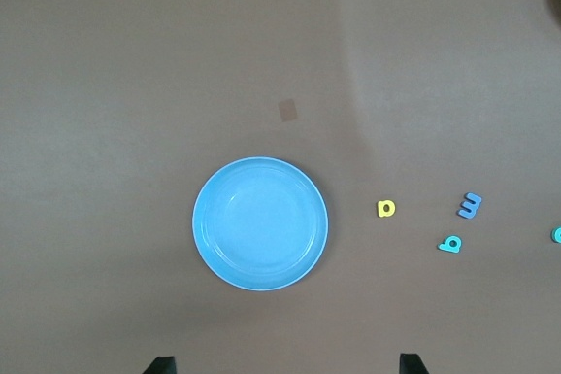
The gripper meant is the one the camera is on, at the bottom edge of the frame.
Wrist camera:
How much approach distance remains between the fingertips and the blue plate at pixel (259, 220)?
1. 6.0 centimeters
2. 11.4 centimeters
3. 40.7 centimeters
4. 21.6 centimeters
3
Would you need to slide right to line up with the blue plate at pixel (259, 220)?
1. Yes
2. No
2
